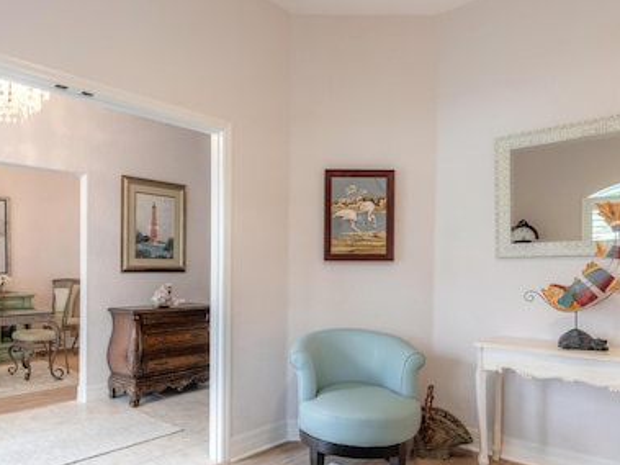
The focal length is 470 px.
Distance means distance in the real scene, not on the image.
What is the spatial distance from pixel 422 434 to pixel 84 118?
4105 mm

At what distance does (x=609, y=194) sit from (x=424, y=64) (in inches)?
60.4

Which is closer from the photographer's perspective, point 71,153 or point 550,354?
point 550,354

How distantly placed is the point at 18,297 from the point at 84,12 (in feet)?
15.6

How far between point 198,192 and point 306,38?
8.57ft

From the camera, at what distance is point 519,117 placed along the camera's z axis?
3.31m

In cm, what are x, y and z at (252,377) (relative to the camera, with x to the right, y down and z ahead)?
(-41, 101, 321)

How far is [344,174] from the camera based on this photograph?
3.55 metres

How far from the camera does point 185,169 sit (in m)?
5.55

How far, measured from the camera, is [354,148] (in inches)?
142

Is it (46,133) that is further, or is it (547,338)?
(46,133)

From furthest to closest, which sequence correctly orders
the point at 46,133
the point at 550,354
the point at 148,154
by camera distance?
the point at 148,154, the point at 46,133, the point at 550,354

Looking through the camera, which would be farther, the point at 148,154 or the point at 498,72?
the point at 148,154

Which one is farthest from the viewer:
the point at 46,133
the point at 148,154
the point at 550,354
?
the point at 148,154

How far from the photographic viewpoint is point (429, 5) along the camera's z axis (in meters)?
3.60

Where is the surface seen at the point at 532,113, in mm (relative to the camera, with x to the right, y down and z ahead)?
(1419, -752, 3262)

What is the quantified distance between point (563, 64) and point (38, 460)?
4.20 meters

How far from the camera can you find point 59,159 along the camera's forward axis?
4335 millimetres

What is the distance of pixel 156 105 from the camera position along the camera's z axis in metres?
2.71

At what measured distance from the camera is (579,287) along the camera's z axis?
9.09 ft

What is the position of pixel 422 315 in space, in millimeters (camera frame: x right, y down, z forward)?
(820, 619, 3543)

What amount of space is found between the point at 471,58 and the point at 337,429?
8.79 ft

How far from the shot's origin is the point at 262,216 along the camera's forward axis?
3.36 metres
